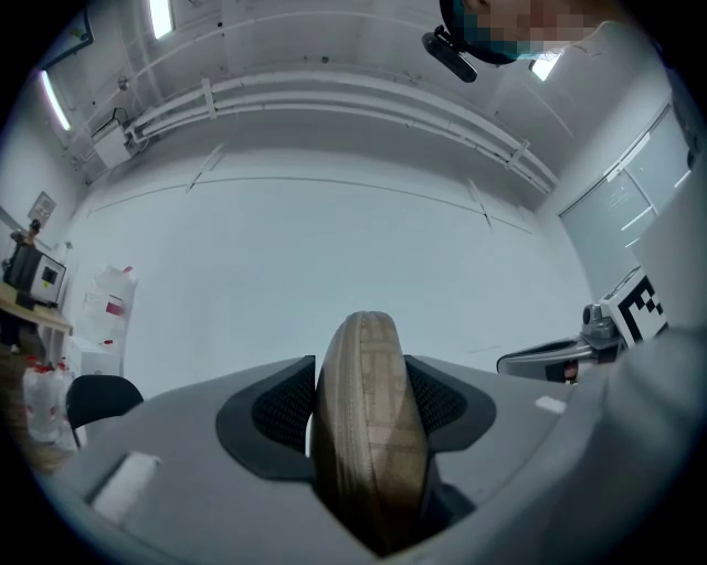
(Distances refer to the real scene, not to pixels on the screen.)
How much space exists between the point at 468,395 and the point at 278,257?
82.8cm

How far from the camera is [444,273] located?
0.860 metres

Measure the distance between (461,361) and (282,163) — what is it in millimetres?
1735

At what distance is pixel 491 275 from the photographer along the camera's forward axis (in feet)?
3.007

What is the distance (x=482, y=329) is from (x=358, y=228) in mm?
884

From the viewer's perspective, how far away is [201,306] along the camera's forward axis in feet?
2.001

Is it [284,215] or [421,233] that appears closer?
[284,215]

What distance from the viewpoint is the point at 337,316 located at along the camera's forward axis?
701 mm

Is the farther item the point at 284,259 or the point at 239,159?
the point at 239,159

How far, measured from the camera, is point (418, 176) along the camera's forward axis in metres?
1.236

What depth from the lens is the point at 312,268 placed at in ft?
2.497

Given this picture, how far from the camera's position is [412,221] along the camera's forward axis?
96.2cm

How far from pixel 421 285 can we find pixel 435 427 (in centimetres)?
80.9

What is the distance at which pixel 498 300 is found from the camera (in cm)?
85.6

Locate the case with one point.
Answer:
(369, 441)

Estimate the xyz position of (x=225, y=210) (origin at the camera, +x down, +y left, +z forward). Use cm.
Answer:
(-42.5, 77.1, 81.1)

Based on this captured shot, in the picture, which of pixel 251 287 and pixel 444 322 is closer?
pixel 251 287

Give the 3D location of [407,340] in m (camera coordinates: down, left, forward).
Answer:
(0.267, -0.234, 0.702)
